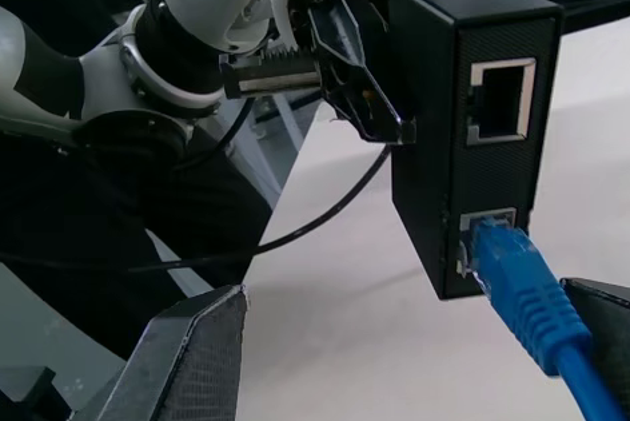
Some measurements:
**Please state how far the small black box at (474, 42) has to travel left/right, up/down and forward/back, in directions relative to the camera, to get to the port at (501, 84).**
Right by 0.7 cm, down by 0.5 cm, forward by 0.9 cm

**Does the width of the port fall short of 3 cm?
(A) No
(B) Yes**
(B) Yes

